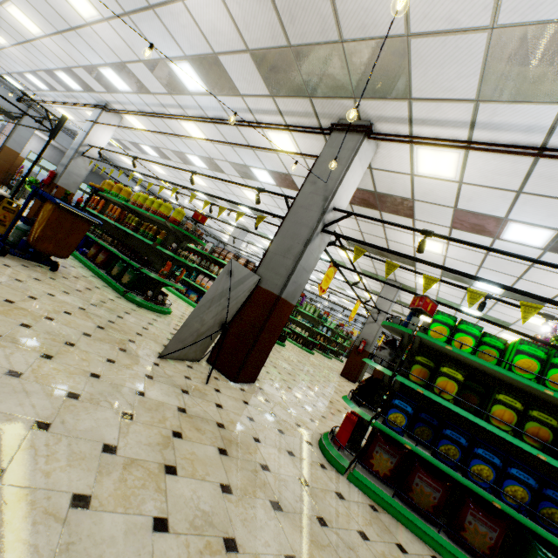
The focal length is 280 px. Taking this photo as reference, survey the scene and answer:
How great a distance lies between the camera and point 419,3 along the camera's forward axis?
9.94ft

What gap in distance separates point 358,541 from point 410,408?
1447 mm

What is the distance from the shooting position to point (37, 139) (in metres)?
18.9

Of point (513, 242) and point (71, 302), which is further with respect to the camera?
point (513, 242)

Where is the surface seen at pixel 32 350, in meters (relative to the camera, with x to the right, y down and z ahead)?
(-2.23, 0.64, 2.53)

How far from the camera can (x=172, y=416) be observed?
2652mm

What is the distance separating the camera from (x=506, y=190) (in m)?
4.82

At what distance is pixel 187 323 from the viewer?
3.86 meters

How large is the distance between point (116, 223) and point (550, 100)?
8291 mm

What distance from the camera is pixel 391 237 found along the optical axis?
882 centimetres

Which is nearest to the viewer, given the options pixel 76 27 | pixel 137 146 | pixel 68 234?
pixel 68 234

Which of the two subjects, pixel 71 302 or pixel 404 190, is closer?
pixel 71 302

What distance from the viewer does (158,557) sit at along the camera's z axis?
4.58 ft

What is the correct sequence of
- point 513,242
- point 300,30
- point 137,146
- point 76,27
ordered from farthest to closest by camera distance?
point 137,146 > point 76,27 > point 513,242 > point 300,30

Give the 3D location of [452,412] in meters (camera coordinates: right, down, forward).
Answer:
(2.18, 1.68, 3.50)

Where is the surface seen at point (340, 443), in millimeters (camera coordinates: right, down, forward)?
(778, 2079, 3529)

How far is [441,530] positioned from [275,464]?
6.14 ft

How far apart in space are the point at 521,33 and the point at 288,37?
9.55ft

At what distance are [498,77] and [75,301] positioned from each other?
644 cm

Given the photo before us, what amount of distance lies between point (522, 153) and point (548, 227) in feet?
7.49

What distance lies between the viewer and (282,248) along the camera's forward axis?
4812mm

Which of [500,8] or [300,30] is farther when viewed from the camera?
[300,30]

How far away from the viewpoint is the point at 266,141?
720 cm
